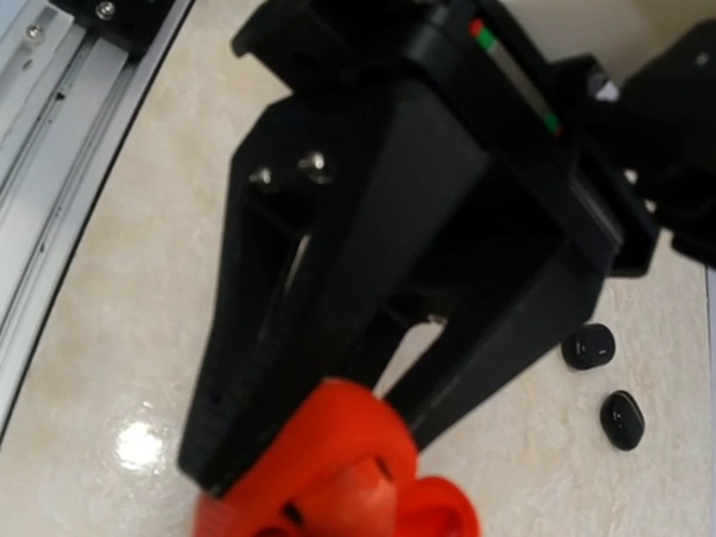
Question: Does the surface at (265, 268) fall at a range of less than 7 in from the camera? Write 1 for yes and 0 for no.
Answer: 1

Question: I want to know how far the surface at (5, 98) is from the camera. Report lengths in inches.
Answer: 12.3 in

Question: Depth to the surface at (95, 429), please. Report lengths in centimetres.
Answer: 29.8 cm

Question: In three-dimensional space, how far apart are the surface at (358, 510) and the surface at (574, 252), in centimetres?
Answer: 6.5 cm

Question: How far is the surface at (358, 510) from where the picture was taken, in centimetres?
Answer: 9.2 cm

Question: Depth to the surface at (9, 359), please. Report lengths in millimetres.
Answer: 283 mm

